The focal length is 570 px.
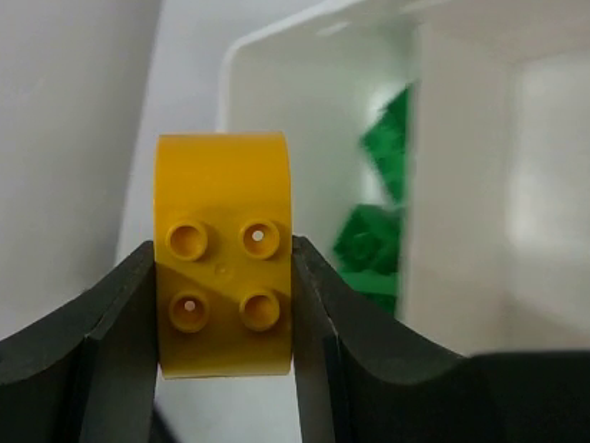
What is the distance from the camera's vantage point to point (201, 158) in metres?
0.13

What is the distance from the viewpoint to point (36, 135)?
0.61 metres

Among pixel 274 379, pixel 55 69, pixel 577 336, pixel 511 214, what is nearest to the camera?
pixel 577 336

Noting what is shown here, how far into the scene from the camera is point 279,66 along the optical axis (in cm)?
27.8

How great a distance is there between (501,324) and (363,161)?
0.11 metres

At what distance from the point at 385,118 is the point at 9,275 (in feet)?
1.77

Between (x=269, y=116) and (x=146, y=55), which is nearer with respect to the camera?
(x=269, y=116)

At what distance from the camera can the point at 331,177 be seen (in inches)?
11.96

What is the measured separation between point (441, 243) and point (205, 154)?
0.378 ft

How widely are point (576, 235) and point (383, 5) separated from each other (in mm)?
113

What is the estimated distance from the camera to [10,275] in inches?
25.62

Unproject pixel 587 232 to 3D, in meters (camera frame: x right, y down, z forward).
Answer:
(0.109, 0.004, 0.220)

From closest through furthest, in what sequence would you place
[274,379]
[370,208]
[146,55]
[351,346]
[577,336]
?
[351,346]
[577,336]
[370,208]
[274,379]
[146,55]

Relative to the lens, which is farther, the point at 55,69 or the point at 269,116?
the point at 55,69

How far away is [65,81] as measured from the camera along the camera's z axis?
0.61 m

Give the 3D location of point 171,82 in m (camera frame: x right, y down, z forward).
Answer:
(-0.122, -0.137, 0.544)

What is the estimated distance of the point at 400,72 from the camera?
0.27 meters

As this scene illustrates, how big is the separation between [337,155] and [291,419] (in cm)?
17.4

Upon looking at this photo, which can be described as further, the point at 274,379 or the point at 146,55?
the point at 146,55

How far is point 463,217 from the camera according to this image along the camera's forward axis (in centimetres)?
22.3

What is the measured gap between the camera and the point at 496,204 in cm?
23.7

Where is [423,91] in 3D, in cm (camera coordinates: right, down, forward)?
(4.6, -4.7, 20.6)

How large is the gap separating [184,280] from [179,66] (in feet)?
1.45
